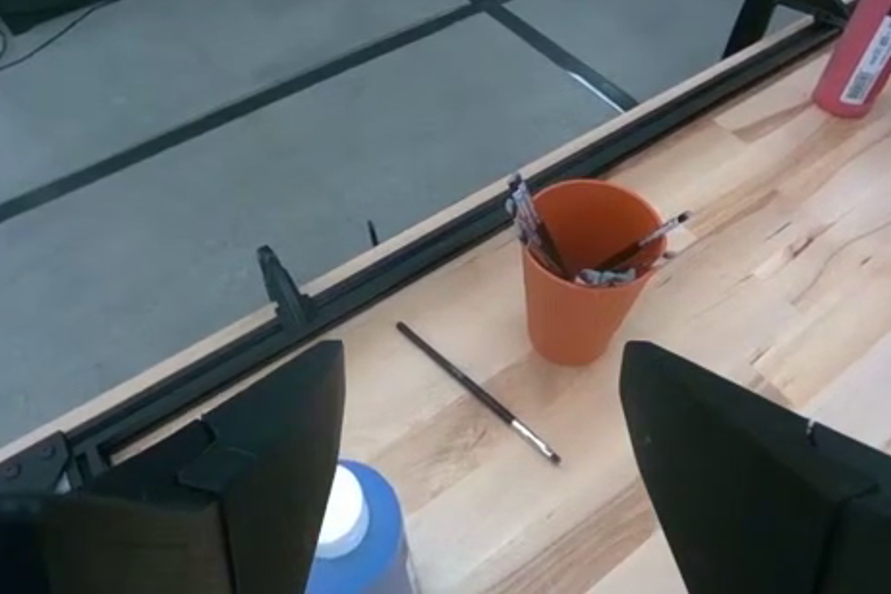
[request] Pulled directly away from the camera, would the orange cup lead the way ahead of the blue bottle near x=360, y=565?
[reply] Yes
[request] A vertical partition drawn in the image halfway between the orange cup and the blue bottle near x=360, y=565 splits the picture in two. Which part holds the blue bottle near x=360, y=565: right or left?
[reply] Left
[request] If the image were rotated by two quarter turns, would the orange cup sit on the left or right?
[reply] Left
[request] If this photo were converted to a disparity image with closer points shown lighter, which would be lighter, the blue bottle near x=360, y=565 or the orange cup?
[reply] The blue bottle
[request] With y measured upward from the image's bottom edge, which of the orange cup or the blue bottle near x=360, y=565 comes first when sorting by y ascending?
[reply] The blue bottle
